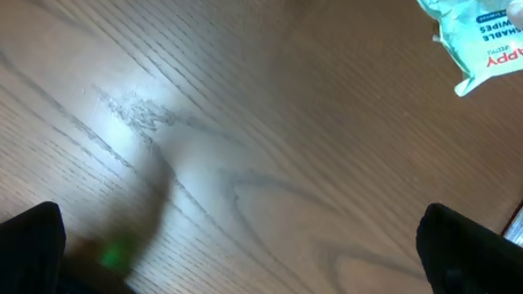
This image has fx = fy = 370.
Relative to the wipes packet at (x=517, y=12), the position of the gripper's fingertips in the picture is lower.
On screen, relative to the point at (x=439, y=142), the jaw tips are lower.
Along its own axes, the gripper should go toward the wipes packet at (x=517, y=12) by 7.1 inches right and 0.6 inches up.
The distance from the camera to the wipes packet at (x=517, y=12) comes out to 9.4 inches.
